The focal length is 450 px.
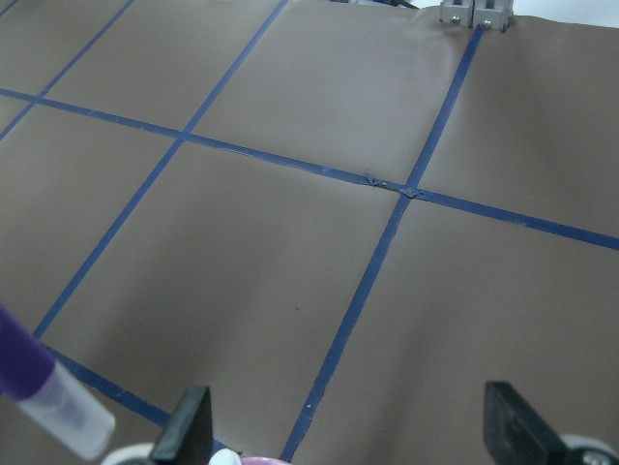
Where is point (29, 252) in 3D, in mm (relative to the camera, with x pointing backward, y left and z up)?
(-431, 276, -22)

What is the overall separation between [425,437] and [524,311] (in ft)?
0.36

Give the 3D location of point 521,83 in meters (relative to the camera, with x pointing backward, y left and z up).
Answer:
(-0.413, -0.191, 0.135)

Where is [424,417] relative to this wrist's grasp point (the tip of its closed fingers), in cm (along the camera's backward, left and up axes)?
(-12.8, -5.9, -6.0)

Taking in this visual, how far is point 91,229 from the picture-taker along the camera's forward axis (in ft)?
1.41

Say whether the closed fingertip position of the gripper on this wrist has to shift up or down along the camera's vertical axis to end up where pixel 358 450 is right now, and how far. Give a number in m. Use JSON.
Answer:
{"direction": "down", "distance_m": 0.081}

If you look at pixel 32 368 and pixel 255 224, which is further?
pixel 255 224

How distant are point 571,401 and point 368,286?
0.489ft

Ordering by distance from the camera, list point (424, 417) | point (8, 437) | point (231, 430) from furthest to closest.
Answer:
point (8, 437) > point (231, 430) > point (424, 417)

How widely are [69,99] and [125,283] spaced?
29.4cm

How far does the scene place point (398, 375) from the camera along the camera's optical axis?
0.30 m

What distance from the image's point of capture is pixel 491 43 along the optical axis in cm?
44.7

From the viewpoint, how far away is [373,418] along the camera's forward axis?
0.29m

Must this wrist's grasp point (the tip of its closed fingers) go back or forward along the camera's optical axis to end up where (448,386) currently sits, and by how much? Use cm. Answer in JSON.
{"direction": "forward", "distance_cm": 13.4}

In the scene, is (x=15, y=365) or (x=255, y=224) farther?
(x=255, y=224)

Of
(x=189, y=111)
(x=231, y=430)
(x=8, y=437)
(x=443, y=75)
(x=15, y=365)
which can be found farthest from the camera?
(x=189, y=111)

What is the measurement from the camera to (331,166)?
16.10 inches

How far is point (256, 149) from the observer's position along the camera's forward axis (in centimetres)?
43.9

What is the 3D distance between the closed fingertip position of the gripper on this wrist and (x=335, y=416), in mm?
153

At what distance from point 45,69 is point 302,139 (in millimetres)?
403

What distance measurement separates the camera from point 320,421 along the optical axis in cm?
29.9

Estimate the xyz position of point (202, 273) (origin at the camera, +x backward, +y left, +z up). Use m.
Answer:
(-0.378, 0.095, -0.037)

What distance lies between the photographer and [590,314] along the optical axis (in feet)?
0.98

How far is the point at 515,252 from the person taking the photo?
1.085ft

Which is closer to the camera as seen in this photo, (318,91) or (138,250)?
(138,250)

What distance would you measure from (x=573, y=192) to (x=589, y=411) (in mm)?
162

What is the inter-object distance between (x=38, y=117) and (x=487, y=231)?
527mm
